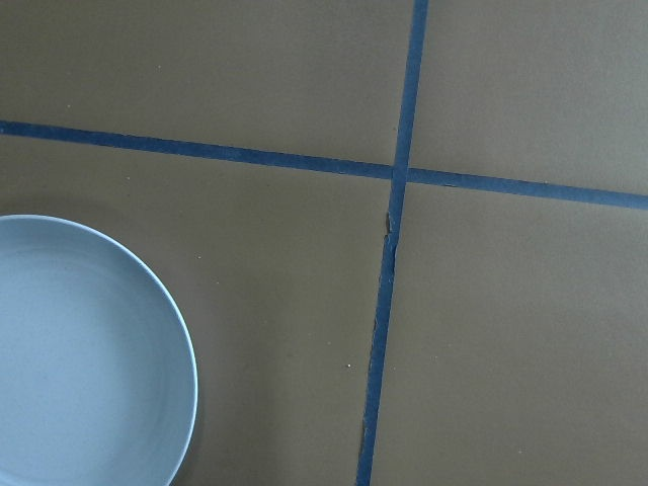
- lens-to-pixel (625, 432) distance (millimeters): 340
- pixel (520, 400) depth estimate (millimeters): 340
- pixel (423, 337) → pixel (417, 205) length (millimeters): 96
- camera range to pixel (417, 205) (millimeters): 339
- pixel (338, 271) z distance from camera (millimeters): 339
